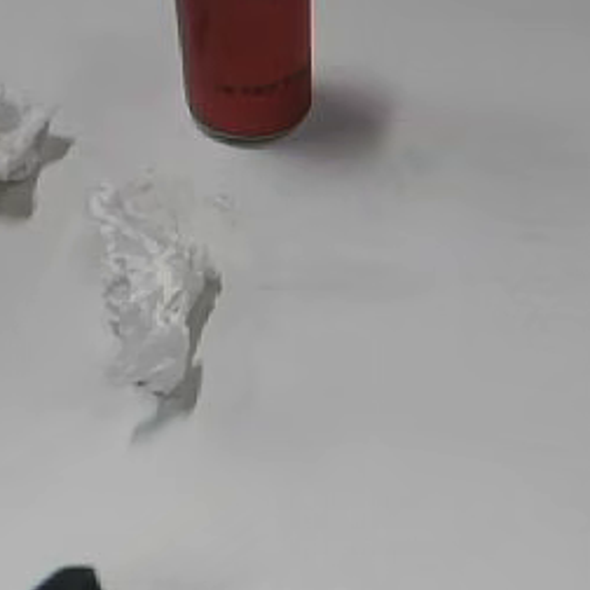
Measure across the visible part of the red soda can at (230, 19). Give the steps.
Real size ~ 5.2 cm
Edge pixels: (179, 21), (312, 18)
Size in the image = sqrt((312 - 179)**2 + (21 - 18)**2) = 133 px
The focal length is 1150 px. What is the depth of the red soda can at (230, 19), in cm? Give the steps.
Distance = focal length * real size / size in the image = 1150 * 5.2 / 133 = 45.0 cm
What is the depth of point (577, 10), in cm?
56.2
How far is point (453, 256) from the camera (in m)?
0.450
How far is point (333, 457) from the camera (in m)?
0.385
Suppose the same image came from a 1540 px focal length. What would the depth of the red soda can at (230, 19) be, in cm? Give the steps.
Distance = focal length * real size / size in the image = 1540 * 5.2 / 133 = 60.2 cm
